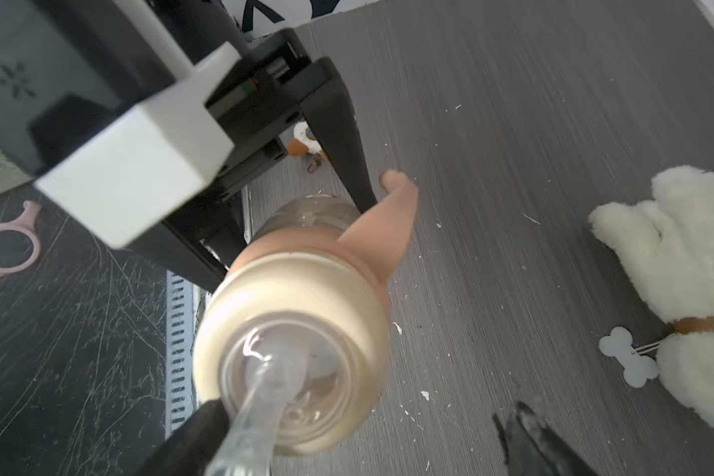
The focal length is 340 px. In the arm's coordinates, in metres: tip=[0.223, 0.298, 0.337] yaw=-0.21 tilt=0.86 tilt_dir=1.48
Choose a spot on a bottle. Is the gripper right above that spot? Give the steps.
Bottle: pixel (290, 354)
Going straight down, the gripper lands at: (377, 417)
Offset right in the image ≈ -0.022 m
Offset up in the image ≈ 0.015 m
Image right, in the arm's axes = (cos(yaw), sin(yaw)) = (cos(-0.21), sin(-0.21)) = (0.978, -0.208)
Image up, in the arm's axes = (-sin(yaw), cos(yaw)) = (0.208, 0.978)
Move = offset right · image right + offset up · image up = -0.022 · (0.978, -0.208) + 0.015 · (0.208, 0.978) = (-0.018, 0.019) m
Target = tip + move = (0.223, 0.298) + (-0.018, 0.019) = (0.205, 0.317) m
Distance to move = √((-0.018)² + 0.019²) = 0.026 m
Lined up (within 0.02 m)? 0.026 ≥ 0.02, so no
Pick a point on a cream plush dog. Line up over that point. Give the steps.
Cream plush dog: pixel (709, 245)
Going straight down, the gripper lands at: (377, 417)
Offset right in the image ≈ 0.262 m
Offset up in the image ≈ 0.110 m
Image right, in the arm's axes = (cos(yaw), sin(yaw)) = (cos(-0.21), sin(-0.21)) = (0.978, -0.208)
Image up, in the arm's axes = (-sin(yaw), cos(yaw)) = (0.208, 0.978)
Move = offset right · image right + offset up · image up = 0.262 · (0.978, -0.208) + 0.110 · (0.208, 0.978) = (0.279, 0.053) m
Target = tip + move = (0.223, 0.298) + (0.279, 0.053) = (0.502, 0.351) m
Distance to move = √(0.279² + 0.053²) = 0.284 m
Lined up to begin with (within 0.02 m)? 0.284 ≥ 0.02, so no
